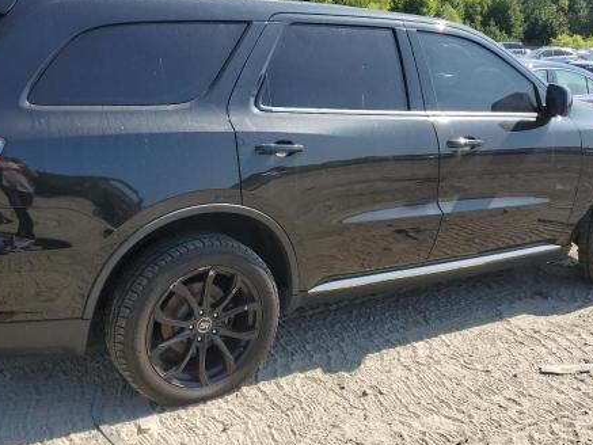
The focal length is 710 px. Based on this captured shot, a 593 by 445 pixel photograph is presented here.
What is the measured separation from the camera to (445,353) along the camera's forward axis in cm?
391

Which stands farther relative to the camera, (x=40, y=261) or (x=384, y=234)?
(x=384, y=234)

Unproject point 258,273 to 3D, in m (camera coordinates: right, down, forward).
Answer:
(-0.17, 0.23, 3.23)

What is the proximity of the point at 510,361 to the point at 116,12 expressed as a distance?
2.65 metres

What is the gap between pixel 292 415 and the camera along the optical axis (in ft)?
10.6

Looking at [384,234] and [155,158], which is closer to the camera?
[155,158]

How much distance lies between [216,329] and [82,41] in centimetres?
138

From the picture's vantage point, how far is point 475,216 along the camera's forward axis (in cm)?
402

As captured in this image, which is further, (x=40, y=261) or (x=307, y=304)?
(x=307, y=304)

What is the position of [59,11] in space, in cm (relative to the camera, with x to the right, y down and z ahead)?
(-96, -86, 281)

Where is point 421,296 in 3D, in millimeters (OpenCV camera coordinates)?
(810, 479, 4691)

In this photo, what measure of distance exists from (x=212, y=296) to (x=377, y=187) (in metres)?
1.00

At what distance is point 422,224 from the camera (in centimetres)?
381

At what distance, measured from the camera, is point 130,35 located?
2960 mm

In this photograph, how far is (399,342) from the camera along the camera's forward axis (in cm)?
402

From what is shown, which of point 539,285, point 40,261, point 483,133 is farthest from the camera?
point 539,285

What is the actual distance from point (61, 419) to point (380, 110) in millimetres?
2112

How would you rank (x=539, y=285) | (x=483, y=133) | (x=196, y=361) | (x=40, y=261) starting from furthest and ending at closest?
(x=539, y=285), (x=483, y=133), (x=196, y=361), (x=40, y=261)

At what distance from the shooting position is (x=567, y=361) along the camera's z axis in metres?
3.88

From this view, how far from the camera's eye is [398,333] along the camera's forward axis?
4132 millimetres

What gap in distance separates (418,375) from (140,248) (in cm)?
158

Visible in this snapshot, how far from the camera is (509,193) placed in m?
4.15

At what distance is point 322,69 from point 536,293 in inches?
93.0
